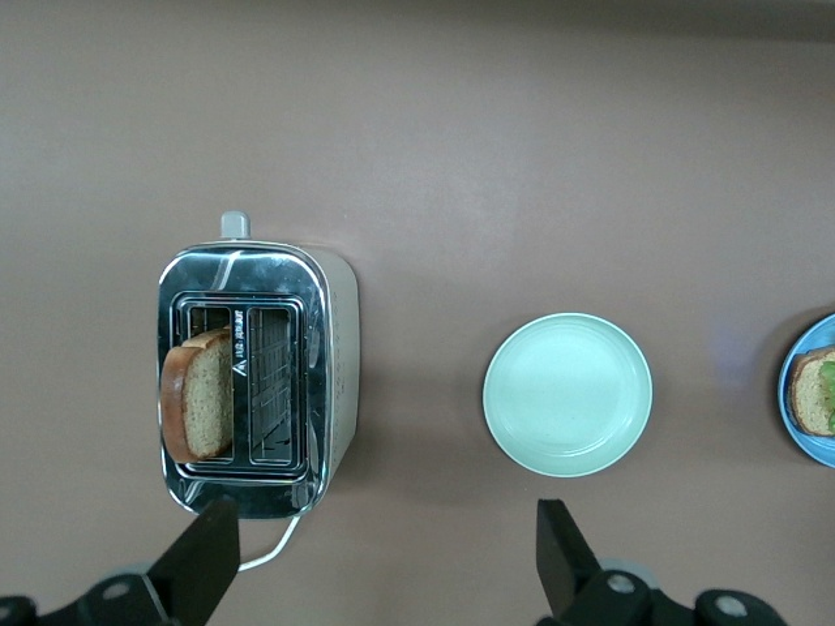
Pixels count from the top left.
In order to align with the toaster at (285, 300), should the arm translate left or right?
left
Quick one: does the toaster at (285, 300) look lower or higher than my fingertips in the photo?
higher
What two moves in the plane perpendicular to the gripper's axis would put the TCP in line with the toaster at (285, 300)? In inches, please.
left: 4.2, then up: 2.1
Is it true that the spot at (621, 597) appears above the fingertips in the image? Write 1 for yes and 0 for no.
0
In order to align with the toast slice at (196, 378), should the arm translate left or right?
left
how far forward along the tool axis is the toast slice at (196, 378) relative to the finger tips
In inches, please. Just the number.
9.7
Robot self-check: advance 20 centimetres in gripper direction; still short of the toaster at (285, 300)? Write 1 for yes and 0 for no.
1
